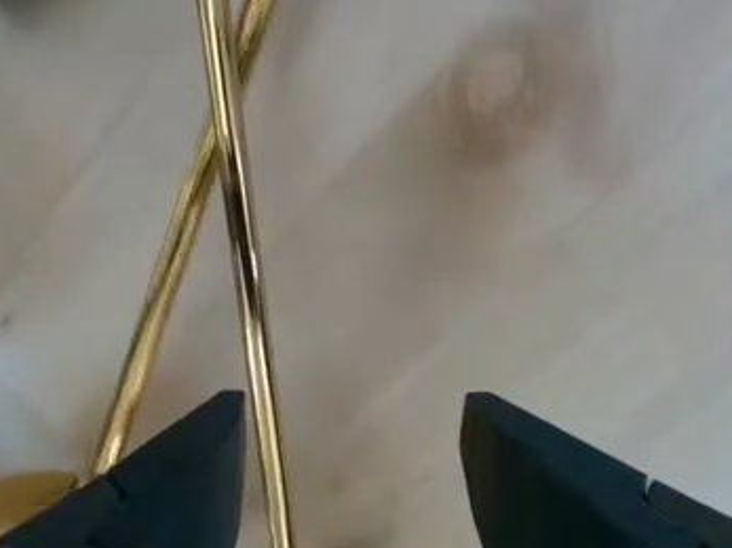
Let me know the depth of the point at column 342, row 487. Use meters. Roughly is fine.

0.19 m

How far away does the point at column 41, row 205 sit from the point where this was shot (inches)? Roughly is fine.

7 in

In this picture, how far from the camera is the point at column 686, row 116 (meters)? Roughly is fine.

0.15 m

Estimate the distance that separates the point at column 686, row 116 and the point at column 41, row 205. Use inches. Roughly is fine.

6 in

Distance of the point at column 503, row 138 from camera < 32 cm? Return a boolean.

true

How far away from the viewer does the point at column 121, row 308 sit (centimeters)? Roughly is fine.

18 cm

